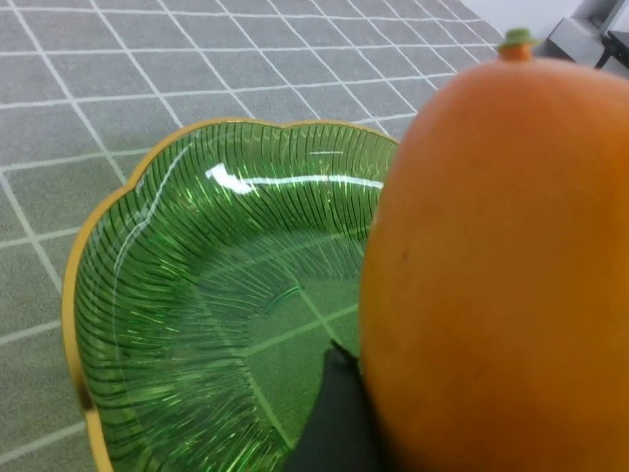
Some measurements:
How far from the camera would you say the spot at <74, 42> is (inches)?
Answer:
about 12.9 inches
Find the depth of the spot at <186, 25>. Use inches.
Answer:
about 15.5 inches
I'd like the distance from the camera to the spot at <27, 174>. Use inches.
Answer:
about 10.0 inches
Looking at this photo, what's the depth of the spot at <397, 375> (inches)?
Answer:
about 3.4 inches
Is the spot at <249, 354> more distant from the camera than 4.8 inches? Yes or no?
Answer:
yes
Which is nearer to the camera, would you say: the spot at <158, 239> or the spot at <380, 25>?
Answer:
the spot at <158, 239>
